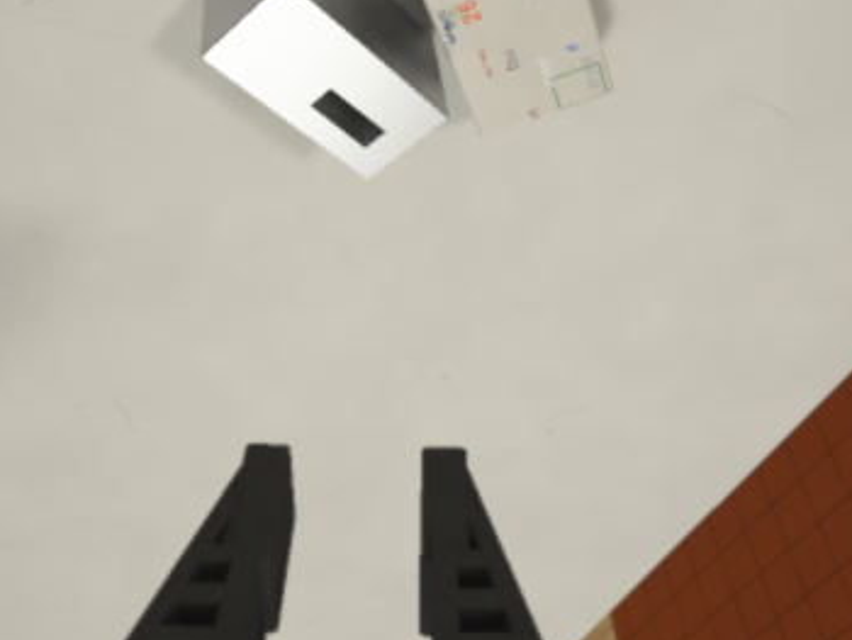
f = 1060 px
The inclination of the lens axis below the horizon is 41 deg.
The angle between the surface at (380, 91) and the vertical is 90 deg.
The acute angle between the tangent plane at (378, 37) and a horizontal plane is 89 deg.
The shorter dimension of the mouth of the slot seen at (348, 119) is 1 cm.
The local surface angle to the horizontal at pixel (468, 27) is 0 deg.
